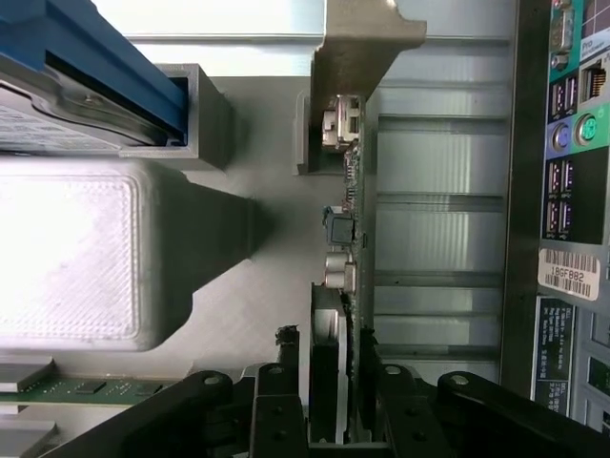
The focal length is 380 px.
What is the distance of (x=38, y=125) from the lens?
11.5 centimetres

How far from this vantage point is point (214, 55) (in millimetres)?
193

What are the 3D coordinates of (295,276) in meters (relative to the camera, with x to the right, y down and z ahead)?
(-0.004, 0.022, 0.192)

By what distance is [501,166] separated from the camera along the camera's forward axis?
189 mm

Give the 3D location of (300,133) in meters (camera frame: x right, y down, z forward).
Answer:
(-0.001, -0.040, 0.150)

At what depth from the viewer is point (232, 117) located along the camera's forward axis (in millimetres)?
189

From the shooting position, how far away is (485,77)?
0.187 m

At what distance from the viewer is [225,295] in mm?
194

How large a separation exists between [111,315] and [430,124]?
179 millimetres

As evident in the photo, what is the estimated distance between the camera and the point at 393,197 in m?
0.194

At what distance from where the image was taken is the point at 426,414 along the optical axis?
0.082 m

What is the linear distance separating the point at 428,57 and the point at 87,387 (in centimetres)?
23.6

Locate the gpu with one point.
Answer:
[352,219]

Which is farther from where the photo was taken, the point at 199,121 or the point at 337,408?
the point at 199,121

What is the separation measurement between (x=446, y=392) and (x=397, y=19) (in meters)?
0.090

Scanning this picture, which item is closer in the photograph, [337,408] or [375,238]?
[337,408]

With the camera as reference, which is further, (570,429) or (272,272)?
(272,272)

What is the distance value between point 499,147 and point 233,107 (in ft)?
0.447

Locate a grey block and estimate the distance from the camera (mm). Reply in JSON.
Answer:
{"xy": [76, 259], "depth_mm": 51}
